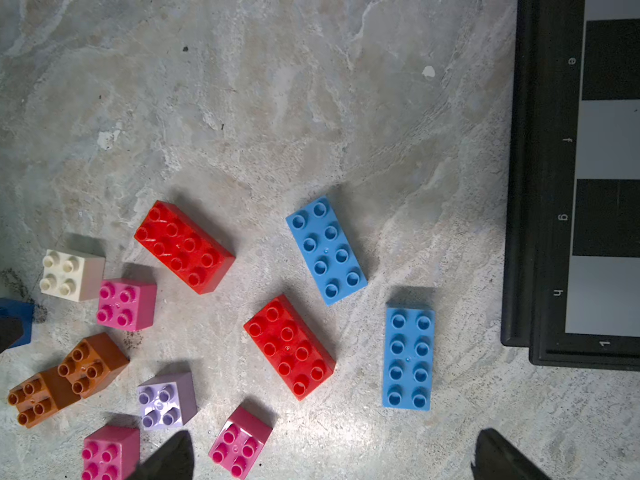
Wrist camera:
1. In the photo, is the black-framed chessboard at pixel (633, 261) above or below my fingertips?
In the photo, the black-framed chessboard at pixel (633, 261) is above the fingertips.
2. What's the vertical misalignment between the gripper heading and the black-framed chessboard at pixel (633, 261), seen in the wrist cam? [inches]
Target offset 0.7 in up.
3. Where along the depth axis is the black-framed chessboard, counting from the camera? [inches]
It's roughly 6.5 in from the lens.
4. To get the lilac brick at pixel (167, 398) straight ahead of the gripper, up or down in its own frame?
It's down in the gripper's frame.
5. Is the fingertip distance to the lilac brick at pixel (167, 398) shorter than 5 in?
no
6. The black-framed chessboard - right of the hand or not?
yes
